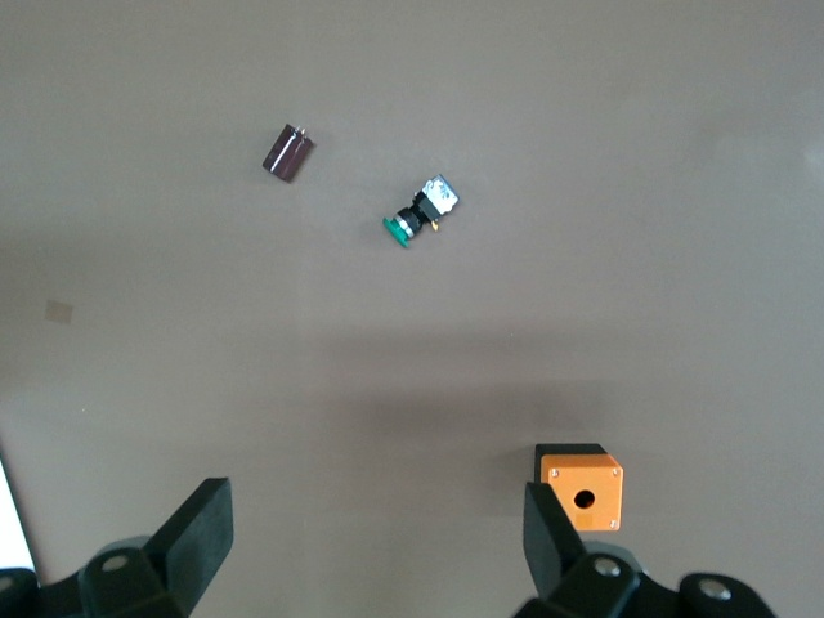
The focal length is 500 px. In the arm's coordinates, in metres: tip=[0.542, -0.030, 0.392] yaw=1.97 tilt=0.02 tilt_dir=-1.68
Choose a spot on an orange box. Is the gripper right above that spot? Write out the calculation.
Orange box: at (585, 475)
Going straight down, the gripper lands at: (408, 327)
Error right in the image ~ 0.182 m
Error up in the image ~ -0.150 m
Image right, in the arm's axes = (cos(yaw), sin(yaw)) = (cos(1.97), sin(1.97)) = (-0.389, 0.921)
Image up, in the arm's axes = (-sin(yaw), cos(yaw)) = (-0.921, -0.389)
Move = error right * image right + error up * image up = 0.182 * (-0.389, 0.921) + (-0.150) * (-0.921, -0.389) = (0.067, 0.226) m
Goal = tip + move = (0.542, -0.030) + (0.067, 0.226) = (0.609, 0.196) m
Length of the move = sqrt(0.067**2 + 0.226**2) = 0.236 m
Lined up (within 0.02 m)? 0.236 >= 0.02, so no
